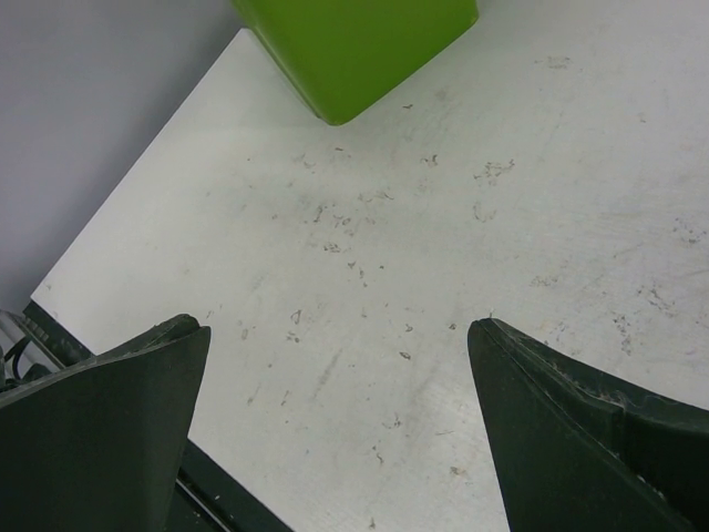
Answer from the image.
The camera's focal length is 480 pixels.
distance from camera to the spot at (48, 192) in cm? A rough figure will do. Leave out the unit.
72
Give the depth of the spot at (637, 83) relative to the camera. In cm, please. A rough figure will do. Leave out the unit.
43
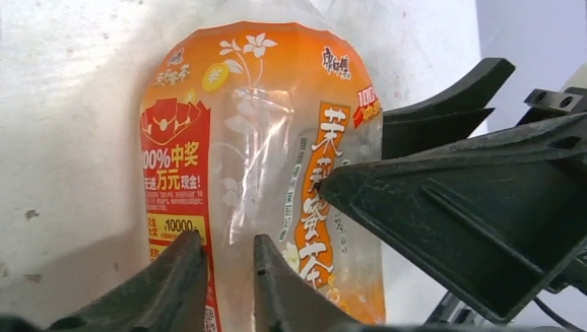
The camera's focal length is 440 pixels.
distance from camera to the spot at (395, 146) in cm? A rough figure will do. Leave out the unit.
26
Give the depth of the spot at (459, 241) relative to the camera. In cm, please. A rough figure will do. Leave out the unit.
17
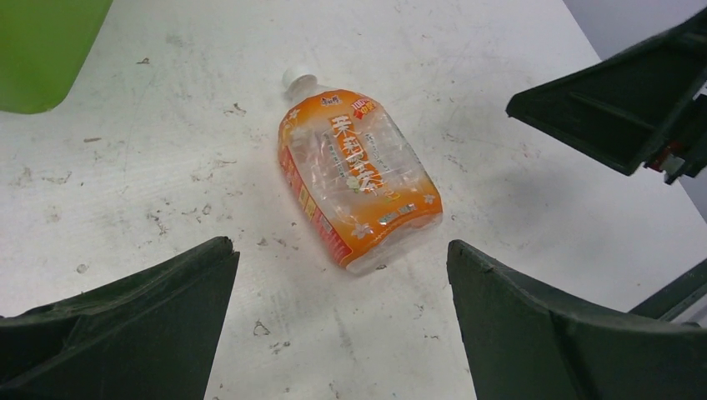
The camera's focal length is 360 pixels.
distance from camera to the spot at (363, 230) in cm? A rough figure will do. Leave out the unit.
27
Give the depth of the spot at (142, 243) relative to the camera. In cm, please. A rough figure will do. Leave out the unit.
29
